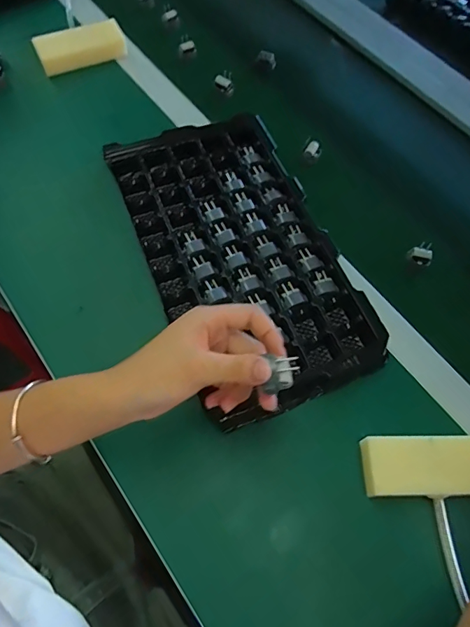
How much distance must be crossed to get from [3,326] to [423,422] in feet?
2.41

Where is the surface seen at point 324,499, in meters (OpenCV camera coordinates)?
(0.092, 0.191, 0.453)

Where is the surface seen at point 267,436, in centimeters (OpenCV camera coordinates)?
(3.7, 13.9, 49.8)

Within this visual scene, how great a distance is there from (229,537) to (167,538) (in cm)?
6.4

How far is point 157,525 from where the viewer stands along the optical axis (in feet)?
1.50

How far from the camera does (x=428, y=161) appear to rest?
102.7 centimetres

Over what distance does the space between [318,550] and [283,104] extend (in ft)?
3.55

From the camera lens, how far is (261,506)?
1.525 feet

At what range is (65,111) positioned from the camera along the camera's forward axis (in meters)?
0.64

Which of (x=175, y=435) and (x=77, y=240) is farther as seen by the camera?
(x=77, y=240)

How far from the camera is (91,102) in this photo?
25.51 inches

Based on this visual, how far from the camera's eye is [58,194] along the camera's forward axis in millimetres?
692

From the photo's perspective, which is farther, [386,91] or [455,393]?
[386,91]

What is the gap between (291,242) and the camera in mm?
499

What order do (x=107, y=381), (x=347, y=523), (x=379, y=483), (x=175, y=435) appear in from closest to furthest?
(x=107, y=381) → (x=379, y=483) → (x=347, y=523) → (x=175, y=435)

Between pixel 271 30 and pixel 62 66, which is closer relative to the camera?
pixel 62 66

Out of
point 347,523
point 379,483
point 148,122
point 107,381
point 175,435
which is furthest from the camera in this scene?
point 148,122

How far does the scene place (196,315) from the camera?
33.2 cm

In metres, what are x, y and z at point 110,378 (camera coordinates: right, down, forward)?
(-0.092, 0.048, 0.325)

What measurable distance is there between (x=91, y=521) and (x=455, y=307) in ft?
2.90

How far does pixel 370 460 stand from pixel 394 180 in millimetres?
912

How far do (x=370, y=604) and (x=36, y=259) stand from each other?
0.65 meters

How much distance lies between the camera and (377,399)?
1.554 ft
